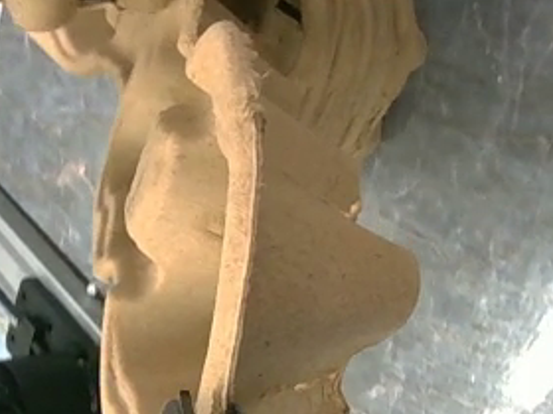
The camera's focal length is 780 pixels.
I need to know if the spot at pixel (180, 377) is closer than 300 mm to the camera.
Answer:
yep
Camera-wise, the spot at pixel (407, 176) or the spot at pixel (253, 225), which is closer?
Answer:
the spot at pixel (253, 225)
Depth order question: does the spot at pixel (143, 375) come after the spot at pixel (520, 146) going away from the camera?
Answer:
nope
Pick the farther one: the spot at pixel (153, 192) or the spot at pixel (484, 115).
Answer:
the spot at pixel (484, 115)
